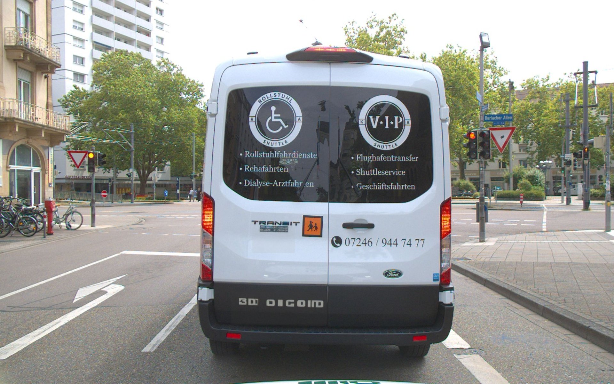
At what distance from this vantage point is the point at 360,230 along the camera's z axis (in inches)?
148

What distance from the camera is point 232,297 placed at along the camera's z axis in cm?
370

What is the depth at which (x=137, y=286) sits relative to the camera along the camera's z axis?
27.6 ft

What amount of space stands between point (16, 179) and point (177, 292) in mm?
23471

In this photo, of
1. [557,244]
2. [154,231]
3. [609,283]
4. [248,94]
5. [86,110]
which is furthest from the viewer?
[86,110]

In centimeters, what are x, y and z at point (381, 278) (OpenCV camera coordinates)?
(50, 61, 370)

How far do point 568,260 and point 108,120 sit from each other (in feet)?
250

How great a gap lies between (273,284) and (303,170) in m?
0.82

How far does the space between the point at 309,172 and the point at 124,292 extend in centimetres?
514

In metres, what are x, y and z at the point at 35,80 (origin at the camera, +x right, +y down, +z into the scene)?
(-15.29, -5.71, 28.56)

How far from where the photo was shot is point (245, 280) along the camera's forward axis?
3.72 m

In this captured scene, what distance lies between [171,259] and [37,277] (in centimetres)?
273

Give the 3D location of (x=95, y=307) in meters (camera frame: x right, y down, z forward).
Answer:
(-2.92, 1.52, 6.95)

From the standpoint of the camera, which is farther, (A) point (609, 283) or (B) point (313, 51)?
(A) point (609, 283)

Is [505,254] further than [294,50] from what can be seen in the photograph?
Yes

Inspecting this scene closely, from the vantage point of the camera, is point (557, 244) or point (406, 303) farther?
point (557, 244)

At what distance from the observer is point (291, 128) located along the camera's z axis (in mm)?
3911

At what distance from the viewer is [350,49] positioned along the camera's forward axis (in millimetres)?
3818

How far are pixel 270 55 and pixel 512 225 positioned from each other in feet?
61.8

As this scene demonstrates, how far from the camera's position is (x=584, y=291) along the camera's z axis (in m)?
7.11

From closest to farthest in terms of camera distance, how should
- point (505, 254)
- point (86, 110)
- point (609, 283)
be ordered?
point (609, 283)
point (505, 254)
point (86, 110)

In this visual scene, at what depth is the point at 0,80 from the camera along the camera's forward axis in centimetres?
2507

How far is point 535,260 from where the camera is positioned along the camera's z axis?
9.94 metres
